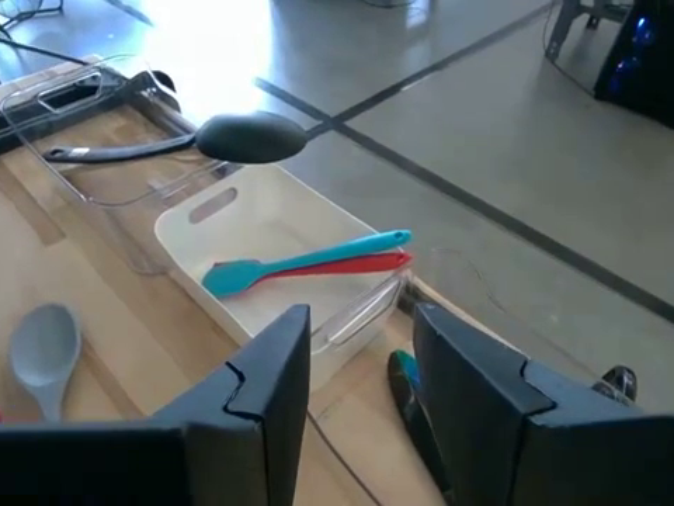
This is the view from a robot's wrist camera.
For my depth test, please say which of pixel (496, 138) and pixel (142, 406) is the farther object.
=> pixel (496, 138)
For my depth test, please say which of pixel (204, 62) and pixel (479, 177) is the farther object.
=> pixel (204, 62)
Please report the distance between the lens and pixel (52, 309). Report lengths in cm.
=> approximately 40.1 centimetres
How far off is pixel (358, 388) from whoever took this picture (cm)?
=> approximately 38.6 centimetres
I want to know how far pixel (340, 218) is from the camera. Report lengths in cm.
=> approximately 41.8 centimetres
